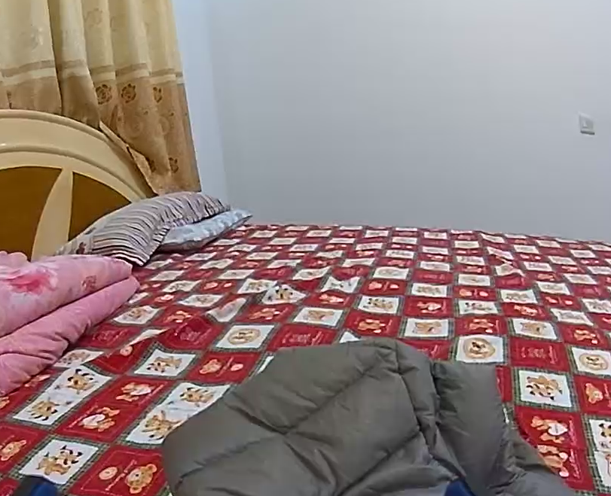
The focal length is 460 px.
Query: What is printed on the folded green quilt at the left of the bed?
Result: The folded quilt at the left is pink, not green, and it has a flower print.
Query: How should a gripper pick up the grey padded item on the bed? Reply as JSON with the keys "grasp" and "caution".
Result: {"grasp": "pinch a thick fold of the padded fabric and lift slowly", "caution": "avoid catching the bed cover underneath"}
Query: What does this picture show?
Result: It shows a bed with a red and white checked cover, with a grey padded item, a folded pink quilt and pillows on it, beside a plain pale wall and a curtain.
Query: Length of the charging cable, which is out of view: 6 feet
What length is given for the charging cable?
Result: 6 feet
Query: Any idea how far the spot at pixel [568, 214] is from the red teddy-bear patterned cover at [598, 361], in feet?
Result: 5.9
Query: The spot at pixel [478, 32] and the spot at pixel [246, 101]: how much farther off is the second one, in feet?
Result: 1.4
